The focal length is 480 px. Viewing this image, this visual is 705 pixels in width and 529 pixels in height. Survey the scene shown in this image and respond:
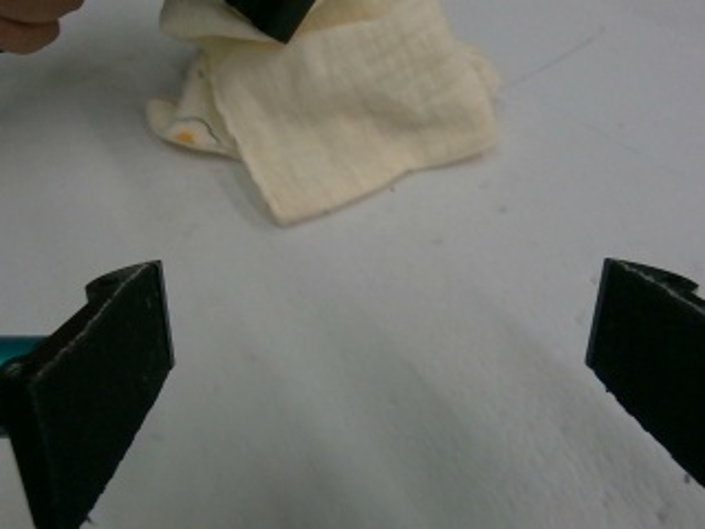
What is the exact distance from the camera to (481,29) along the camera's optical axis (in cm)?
28.8

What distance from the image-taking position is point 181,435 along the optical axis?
0.132 metres

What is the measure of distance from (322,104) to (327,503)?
0.148 m

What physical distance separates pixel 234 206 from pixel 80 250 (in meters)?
0.060

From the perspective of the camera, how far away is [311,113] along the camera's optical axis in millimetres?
199

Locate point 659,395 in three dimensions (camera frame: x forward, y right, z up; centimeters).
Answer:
(8.3, 5.2, -2.2)

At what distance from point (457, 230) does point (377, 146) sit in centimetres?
5.1

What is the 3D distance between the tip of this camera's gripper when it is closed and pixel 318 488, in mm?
55

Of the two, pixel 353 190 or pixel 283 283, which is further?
pixel 353 190

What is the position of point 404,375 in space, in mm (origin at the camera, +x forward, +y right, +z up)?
(147, 16, -34)

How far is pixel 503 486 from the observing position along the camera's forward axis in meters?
0.128

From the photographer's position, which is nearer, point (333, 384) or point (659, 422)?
point (659, 422)

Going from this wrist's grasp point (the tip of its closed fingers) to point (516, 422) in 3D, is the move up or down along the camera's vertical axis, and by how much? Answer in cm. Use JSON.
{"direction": "down", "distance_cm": 3.9}

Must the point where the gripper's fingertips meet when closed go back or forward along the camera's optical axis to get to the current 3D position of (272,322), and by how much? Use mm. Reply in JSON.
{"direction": "forward", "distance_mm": 44}

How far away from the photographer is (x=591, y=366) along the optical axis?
0.330 ft

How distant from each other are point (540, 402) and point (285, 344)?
0.078 metres

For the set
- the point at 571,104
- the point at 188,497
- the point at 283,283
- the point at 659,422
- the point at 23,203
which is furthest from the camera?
the point at 571,104

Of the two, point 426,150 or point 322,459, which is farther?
point 426,150

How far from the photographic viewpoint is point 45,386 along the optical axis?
5.9cm

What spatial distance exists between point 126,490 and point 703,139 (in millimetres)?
268

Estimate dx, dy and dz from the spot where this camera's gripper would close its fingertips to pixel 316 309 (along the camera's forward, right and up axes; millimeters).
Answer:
(47, -15, -9)

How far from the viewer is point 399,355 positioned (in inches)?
5.93

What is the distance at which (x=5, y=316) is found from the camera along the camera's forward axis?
0.508ft

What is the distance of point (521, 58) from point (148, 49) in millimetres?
210

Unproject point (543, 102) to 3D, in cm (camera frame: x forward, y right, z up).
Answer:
(24.1, 9.4, 8.0)

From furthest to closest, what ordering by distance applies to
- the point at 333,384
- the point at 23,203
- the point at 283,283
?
the point at 23,203 → the point at 283,283 → the point at 333,384

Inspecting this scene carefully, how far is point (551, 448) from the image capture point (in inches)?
5.30
